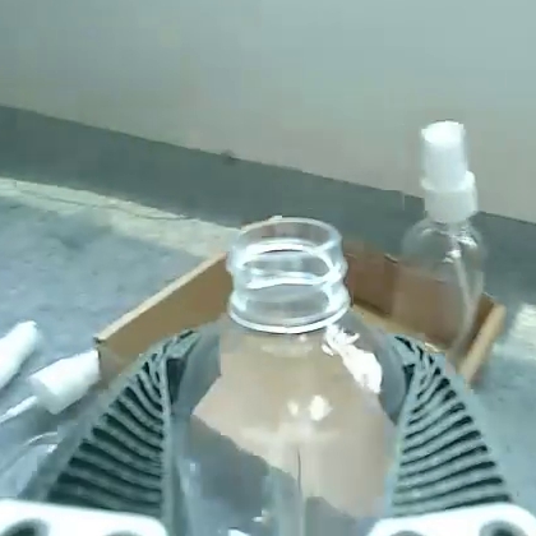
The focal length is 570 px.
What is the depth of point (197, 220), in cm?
44.2
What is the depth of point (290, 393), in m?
0.099
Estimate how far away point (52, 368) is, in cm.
28.5
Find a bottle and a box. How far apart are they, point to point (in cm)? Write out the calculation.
Bottle: at (286, 403), depth ≈ 9.8 cm
Box: at (397, 300), depth ≈ 30.1 cm
Gap in the image plane ≈ 4.8 cm
Depth gap = 30.1 − 9.8 = 20.3 cm
Straight-line distance = √(gap in the image plane² + depth gap²) = √(4.8² + 20.3²) = 20.9 cm
